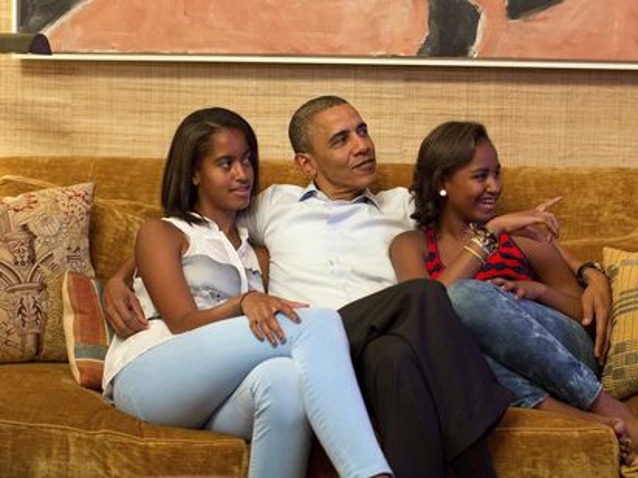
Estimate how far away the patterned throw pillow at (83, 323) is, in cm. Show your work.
Opposite edges: (79, 272), (94, 389)
Physical size ≈ 25.8 cm
Size in pixels = sqrt((94 - 79)^2 + (389 - 272)^2) = 118 px
Focal length ≈ 1290 px
Depth = focal length * physical size / size in pixels = 1290 * 25.8 / 118 = 282.1 cm
